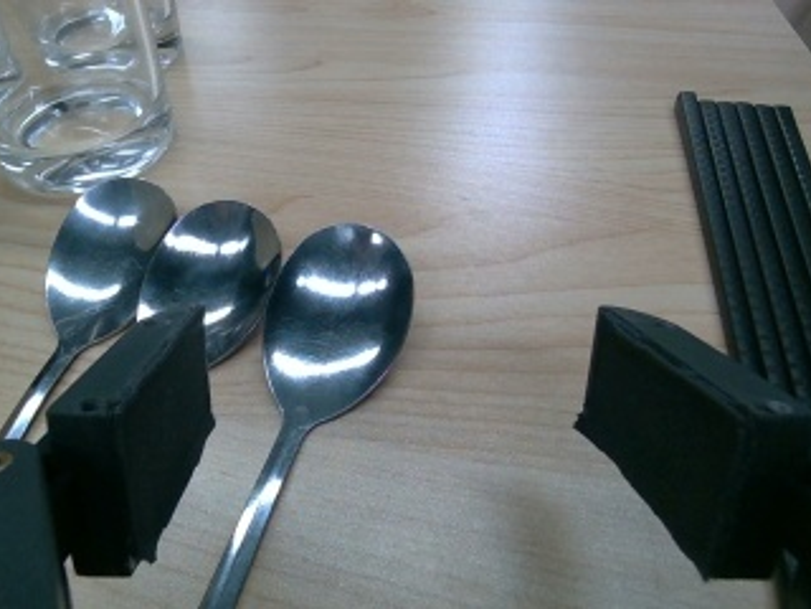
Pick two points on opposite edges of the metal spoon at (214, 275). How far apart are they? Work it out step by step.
Actual size ≈ 3.1 cm
Opposite edges: (163, 242), (264, 307)
Size in the image = √((264 - 163)² + (307 - 242)²) = 120 px
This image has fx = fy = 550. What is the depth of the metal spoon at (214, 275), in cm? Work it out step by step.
Depth = focal length × actual size / size in the image = 550 × 3.1 / 120 = 14.2 cm
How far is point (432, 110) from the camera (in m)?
0.220
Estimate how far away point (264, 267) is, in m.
0.143
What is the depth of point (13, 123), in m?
0.192
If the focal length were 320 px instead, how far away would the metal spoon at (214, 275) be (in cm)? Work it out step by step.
Depth = focal length × actual size / size in the image = 320 × 3.1 / 120 = 8.3 cm
